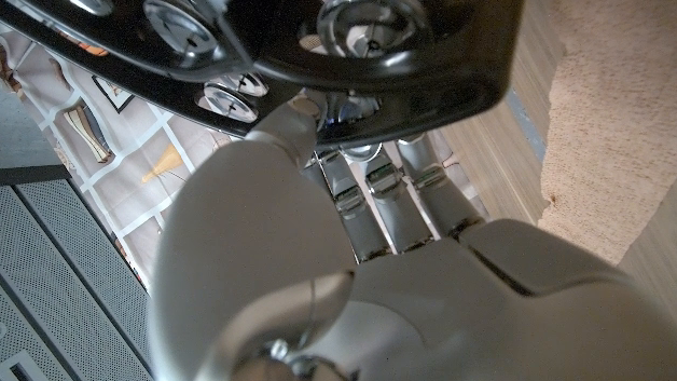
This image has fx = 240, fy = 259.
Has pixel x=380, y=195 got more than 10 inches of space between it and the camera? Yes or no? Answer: No.
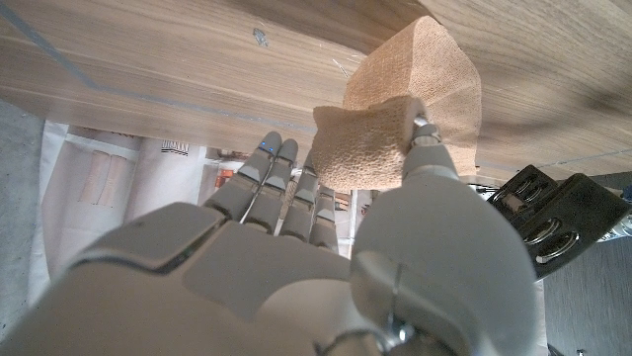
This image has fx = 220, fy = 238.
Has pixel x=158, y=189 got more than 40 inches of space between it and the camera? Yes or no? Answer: No.
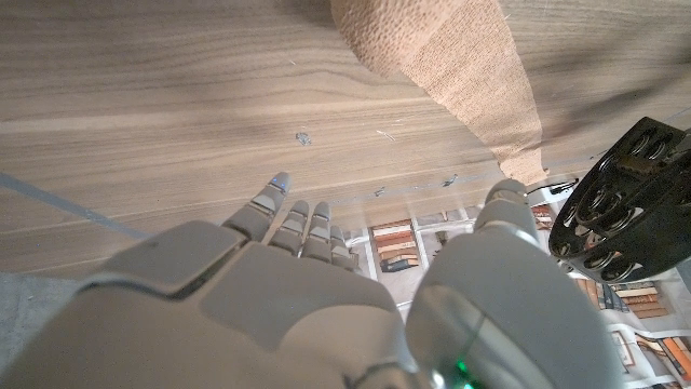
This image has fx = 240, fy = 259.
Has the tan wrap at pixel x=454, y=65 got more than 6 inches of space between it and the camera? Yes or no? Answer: Yes.
